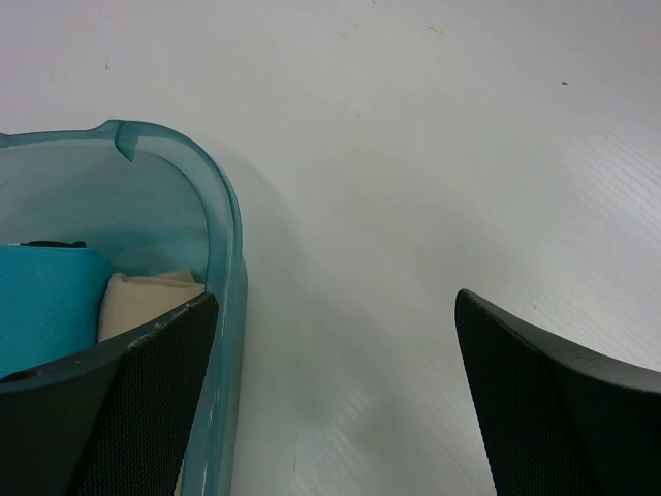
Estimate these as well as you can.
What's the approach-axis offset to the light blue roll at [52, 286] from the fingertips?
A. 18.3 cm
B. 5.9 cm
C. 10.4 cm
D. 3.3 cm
D.

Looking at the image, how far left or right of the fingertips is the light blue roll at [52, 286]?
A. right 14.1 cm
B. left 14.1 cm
B.

